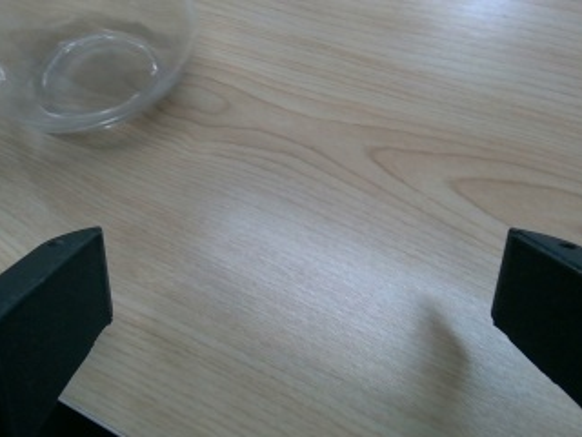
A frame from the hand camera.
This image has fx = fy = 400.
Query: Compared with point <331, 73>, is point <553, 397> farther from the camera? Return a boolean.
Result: False
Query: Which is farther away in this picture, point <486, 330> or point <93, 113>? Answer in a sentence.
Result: It's point <93, 113>.
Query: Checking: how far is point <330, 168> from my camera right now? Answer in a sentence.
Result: Its depth is about 133 millimetres.
